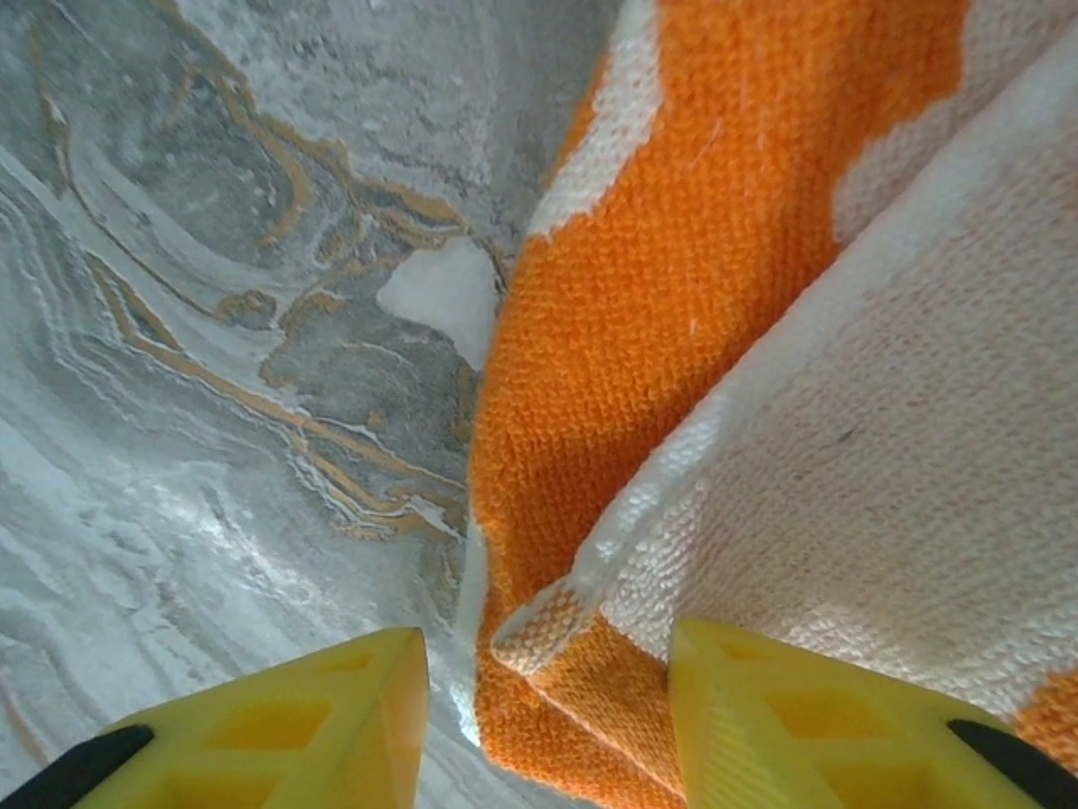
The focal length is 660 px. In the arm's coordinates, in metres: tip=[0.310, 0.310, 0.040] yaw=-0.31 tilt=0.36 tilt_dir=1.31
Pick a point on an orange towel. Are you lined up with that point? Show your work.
Orange towel: at (747, 133)
Going straight down, the gripper lands at: (548, 654)
Gap right in the picture ≈ 0.023 m
Gap up in the picture ≈ 0.066 m
Picture right, in the arm's axes = (cos(yaw), sin(yaw)) = (cos(-0.31), sin(-0.31)) = (0.952, -0.305)
Picture up, in the arm's axes = (-sin(yaw), cos(yaw)) = (0.305, 0.952)
Move = gap right × picture right + gap up × picture up = 0.023 × (0.952, -0.305) + 0.066 × (0.305, 0.952) = (0.042, 0.056) m
Goal = tip + move = (0.310, 0.310) + (0.042, 0.056) = (0.352, 0.366) m
Distance to move = √(0.042² + 0.056²) = 0.070 m
Lined up (within 0.02 m)? 0.070 ≥ 0.02, so no
